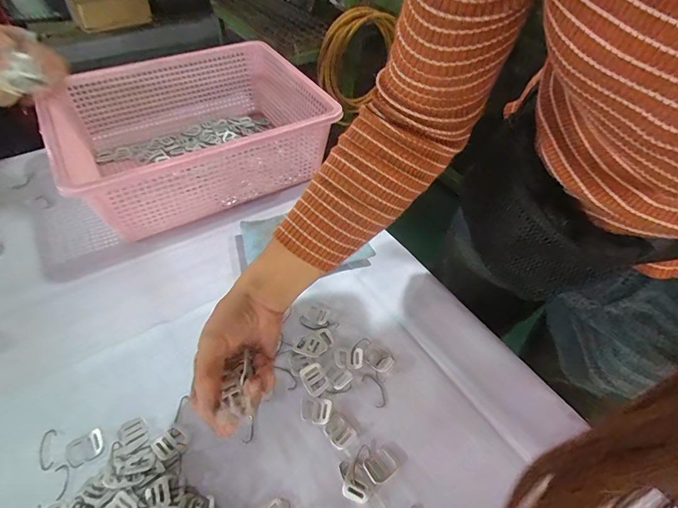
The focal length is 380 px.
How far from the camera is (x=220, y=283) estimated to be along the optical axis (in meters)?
0.500

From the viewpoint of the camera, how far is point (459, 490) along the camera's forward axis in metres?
0.356

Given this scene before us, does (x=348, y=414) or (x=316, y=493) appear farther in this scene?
(x=348, y=414)

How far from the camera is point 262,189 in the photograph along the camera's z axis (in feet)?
1.978

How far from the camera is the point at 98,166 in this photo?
0.645 metres

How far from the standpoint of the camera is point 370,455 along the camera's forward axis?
1.216 ft

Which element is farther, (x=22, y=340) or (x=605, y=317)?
(x=22, y=340)

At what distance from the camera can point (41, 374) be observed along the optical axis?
40.9 cm

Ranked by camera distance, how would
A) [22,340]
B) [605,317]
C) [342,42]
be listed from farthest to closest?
[342,42]
[22,340]
[605,317]

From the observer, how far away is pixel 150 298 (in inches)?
18.97

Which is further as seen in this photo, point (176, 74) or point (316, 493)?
point (176, 74)

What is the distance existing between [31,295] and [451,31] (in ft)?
1.780

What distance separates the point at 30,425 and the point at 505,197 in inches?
20.64

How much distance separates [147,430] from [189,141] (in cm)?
50.7

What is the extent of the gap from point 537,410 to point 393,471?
0.170 m

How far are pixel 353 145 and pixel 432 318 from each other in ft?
0.791

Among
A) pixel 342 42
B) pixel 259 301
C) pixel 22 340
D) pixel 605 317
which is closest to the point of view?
pixel 259 301

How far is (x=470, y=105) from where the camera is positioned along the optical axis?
29.9 centimetres

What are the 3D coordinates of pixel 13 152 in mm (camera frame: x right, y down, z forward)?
(-589, -183, 693)

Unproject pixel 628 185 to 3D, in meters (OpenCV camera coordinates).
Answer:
(0.221, -0.053, 0.293)

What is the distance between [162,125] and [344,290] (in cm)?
47.8

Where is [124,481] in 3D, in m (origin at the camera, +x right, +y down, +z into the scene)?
(-0.192, 0.204, 0.343)

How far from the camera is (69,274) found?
0.500 metres
